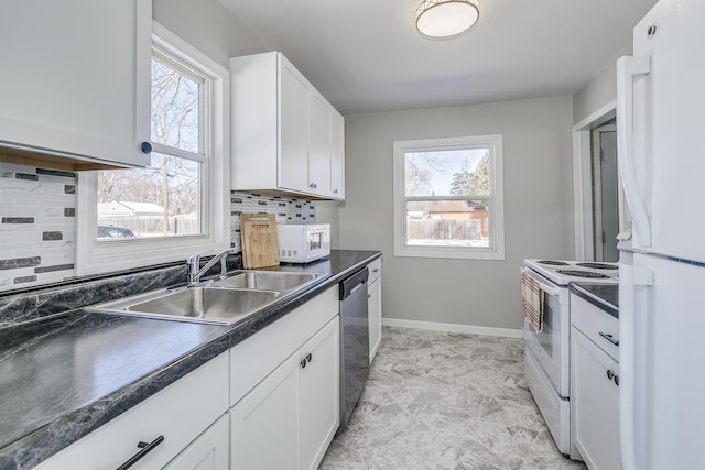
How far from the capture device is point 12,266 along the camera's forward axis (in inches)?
38.1

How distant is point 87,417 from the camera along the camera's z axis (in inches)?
20.3

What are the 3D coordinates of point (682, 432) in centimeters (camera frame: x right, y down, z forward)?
(67, 40, 67)

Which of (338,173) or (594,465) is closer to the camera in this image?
(594,465)

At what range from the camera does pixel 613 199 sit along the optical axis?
2.92m

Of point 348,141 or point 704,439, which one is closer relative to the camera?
point 704,439

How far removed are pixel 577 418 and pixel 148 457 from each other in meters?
1.84

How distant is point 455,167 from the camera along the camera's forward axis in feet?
11.7

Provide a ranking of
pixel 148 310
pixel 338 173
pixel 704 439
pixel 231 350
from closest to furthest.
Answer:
pixel 704 439, pixel 231 350, pixel 148 310, pixel 338 173

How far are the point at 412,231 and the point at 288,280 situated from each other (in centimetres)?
222

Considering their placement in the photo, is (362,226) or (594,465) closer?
(594,465)

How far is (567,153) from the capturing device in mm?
3193

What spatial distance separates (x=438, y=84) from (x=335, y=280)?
87.3 inches

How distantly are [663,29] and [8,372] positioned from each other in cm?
152

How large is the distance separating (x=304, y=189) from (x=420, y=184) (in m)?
1.86

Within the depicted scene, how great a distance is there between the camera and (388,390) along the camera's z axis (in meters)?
2.35

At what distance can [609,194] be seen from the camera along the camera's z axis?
293 centimetres

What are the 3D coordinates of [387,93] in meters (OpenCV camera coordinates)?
(0.33, -1.36, 3.15)

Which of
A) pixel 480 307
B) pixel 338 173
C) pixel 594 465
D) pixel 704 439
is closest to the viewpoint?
pixel 704 439

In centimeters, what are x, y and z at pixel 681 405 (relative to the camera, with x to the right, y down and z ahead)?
(67, 35, 67)

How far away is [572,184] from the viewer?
3.16m

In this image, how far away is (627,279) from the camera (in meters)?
0.78

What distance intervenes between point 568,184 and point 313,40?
2.68 metres
